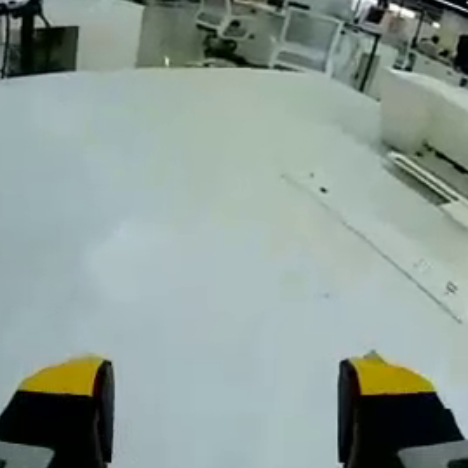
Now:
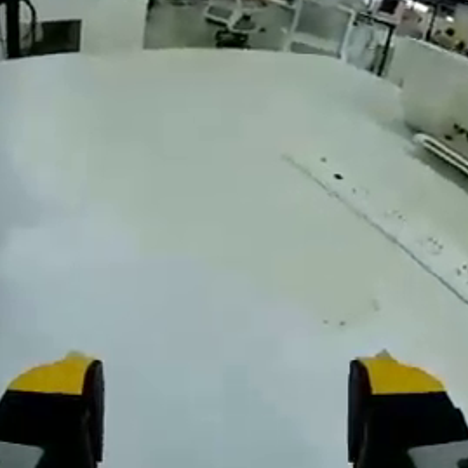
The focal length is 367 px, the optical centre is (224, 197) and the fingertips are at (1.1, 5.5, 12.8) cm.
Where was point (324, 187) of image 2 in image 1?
[310, 199]
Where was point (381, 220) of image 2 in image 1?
[361, 228]
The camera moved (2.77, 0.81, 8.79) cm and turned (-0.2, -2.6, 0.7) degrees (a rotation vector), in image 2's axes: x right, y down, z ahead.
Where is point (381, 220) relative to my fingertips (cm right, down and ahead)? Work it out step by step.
Match in image 1: (361, 228)
Lens distortion: too large to triangulate
Depth ≈ 30.6 cm
Right of the camera ≈ 14.1 cm
Down from the camera ≈ 2.0 cm
Offset = (right, down, depth) - fingertips = (14.1, 2.0, 30.6) - (1.1, 5.5, 12.8) = (13.0, -3.5, 17.8) cm
Would closing now pinch that exact spot? no
